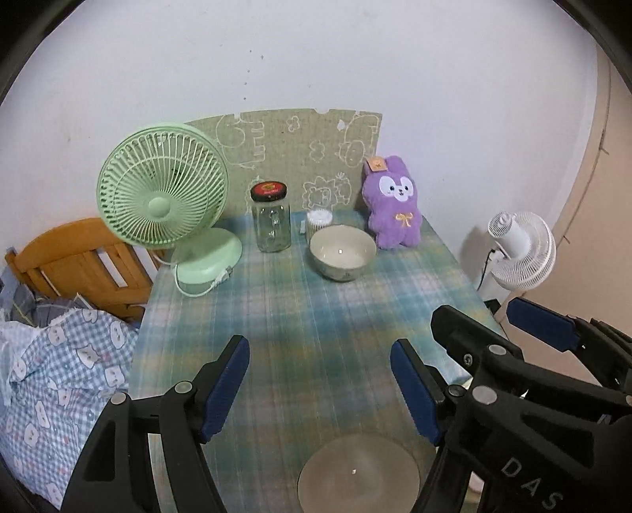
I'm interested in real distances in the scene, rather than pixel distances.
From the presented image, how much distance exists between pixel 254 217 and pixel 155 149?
0.247 meters

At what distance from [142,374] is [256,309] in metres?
0.246

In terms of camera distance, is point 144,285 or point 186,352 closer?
point 186,352

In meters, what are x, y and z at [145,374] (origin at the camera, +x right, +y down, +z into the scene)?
(-0.292, 0.168, 0.309)

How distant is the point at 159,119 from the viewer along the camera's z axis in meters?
0.358

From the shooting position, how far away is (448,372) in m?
0.338

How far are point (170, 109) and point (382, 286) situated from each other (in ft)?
1.926

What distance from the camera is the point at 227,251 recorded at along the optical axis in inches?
19.35

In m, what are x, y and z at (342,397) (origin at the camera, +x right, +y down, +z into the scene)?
(0.034, 0.176, 0.317)

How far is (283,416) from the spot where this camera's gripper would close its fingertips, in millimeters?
235

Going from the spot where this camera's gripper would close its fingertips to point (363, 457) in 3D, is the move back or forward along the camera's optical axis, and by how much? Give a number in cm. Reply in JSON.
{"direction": "forward", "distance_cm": 7.1}

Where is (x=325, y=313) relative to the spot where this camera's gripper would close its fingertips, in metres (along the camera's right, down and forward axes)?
(0.012, 0.032, 0.288)

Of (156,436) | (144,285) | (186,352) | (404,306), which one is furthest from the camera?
(144,285)

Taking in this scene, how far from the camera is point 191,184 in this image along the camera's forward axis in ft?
0.926

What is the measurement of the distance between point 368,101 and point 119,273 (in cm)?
86.0

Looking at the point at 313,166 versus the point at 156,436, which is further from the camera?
the point at 313,166

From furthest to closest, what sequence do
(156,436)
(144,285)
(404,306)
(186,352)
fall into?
(144,285)
(404,306)
(186,352)
(156,436)

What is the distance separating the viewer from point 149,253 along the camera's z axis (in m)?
0.563

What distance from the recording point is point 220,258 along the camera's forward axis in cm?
47.5

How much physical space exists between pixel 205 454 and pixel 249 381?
136 millimetres

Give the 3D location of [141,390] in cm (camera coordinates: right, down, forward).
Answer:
(-29.2, 19.1, 28.7)

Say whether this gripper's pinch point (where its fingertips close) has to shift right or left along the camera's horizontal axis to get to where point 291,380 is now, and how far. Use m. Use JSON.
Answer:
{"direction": "left", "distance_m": 0.039}

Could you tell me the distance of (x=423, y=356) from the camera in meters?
0.362

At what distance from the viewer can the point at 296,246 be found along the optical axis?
0.537m

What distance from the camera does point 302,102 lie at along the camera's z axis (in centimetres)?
41.1

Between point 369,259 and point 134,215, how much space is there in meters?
0.404

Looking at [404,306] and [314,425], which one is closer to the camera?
[314,425]
